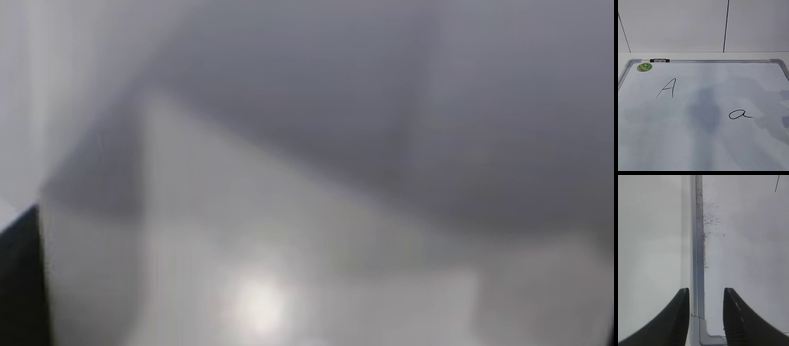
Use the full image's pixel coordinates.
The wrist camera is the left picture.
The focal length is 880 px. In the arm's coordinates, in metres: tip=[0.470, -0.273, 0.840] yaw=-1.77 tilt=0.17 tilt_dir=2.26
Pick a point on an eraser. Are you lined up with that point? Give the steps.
Eraser: pixel (362, 108)
Going straight down, the gripper lands at: (321, 243)
Error right in the picture ≈ 0.005 m
Error up in the picture ≈ 0.036 m
Picture right, in the arm's axes = (cos(yaw), sin(yaw)) = (cos(-1.77), sin(-1.77)) = (-0.198, -0.980)
Picture up, in the arm's axes = (-sin(yaw), cos(yaw)) = (0.980, -0.198)
Move = error right × picture right + error up × picture up = 0.005 × (-0.198, -0.980) + 0.036 × (0.980, -0.198) = (0.034, -0.012) m
Goal = tip + move = (0.470, -0.273) + (0.034, -0.012) = (0.504, -0.285) m
Distance to move = √(0.034² + (-0.012)²) = 0.036 m
Lined up (within 0.02 m)? 0.036 ≥ 0.02, so no
